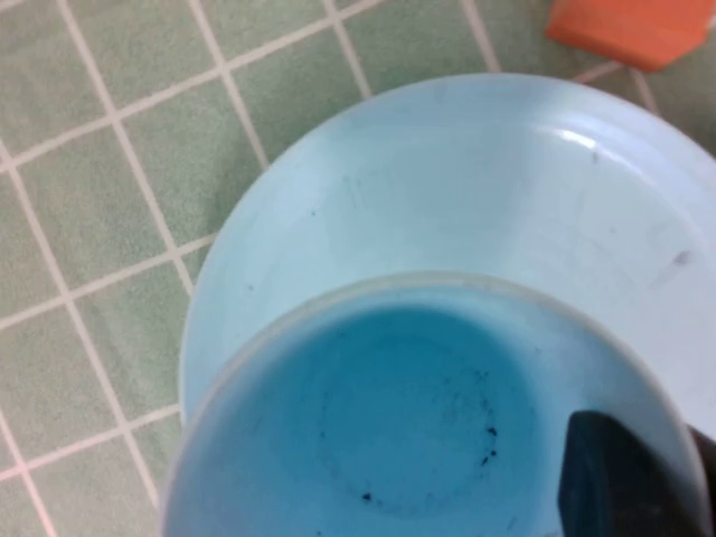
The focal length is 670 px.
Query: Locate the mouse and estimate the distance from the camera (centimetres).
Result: I can't see the mouse here.
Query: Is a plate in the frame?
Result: yes
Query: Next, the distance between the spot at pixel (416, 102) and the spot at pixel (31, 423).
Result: Best guess: 17.9 cm.
